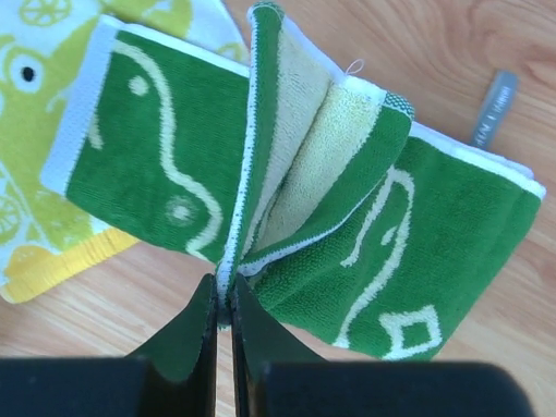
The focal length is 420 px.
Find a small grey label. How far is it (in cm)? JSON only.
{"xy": [496, 107], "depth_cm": 24.1}
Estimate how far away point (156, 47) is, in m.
0.250
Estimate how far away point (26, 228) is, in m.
0.297
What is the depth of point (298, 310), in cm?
23.7
